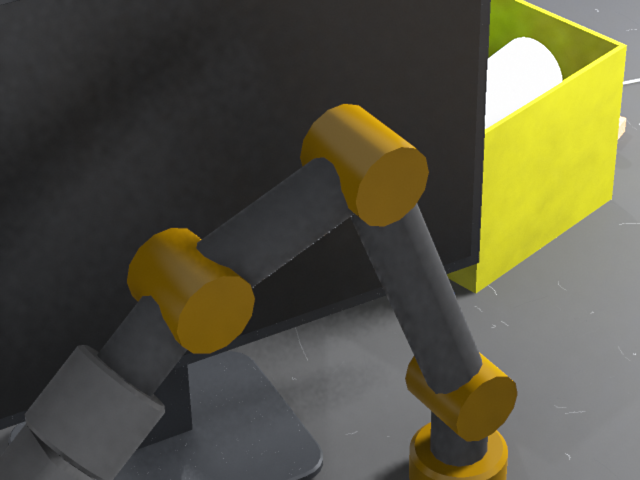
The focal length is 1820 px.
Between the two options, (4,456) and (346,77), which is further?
(346,77)

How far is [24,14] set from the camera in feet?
3.90

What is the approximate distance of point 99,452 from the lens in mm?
1155

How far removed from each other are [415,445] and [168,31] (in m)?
0.39

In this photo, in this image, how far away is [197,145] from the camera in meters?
1.32

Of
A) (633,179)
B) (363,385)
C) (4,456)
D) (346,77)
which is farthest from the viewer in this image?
(633,179)

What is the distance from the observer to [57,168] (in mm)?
1268

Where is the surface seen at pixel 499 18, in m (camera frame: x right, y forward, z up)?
(0.171, 1.740, 0.211)

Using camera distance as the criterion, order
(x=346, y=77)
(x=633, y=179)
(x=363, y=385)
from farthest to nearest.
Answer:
(x=633, y=179) → (x=363, y=385) → (x=346, y=77)

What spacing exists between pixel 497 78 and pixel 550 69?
57 mm

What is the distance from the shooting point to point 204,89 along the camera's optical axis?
129.2 centimetres

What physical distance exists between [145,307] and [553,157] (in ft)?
1.88

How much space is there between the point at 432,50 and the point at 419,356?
23.2 centimetres

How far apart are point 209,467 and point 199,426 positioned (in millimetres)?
49

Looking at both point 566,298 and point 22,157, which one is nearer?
point 22,157

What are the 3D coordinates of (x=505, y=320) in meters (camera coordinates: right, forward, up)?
(0.163, 1.604, -0.071)

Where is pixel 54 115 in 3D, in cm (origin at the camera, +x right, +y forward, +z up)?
(-18.1, 124.3, 8.5)

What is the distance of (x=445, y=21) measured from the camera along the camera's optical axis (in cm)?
136.6

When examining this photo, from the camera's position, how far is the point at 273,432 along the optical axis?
58.24 inches

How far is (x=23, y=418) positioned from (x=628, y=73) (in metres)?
0.84

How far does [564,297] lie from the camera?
1.63m

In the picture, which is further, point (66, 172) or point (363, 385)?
point (363, 385)

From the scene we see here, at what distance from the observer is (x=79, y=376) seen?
1.16 meters
